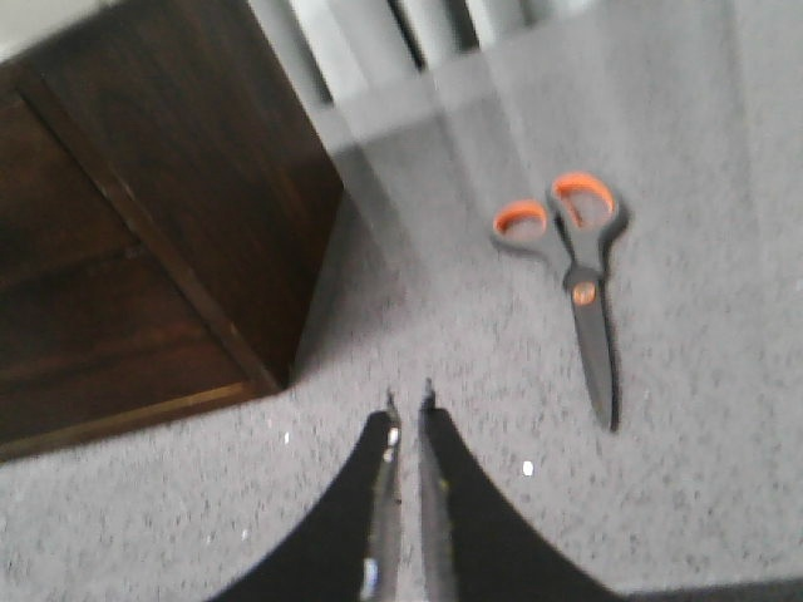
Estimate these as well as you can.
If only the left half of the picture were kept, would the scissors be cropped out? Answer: yes
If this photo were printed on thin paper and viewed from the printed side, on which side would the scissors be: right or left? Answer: right
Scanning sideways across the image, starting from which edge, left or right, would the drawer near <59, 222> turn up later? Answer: right
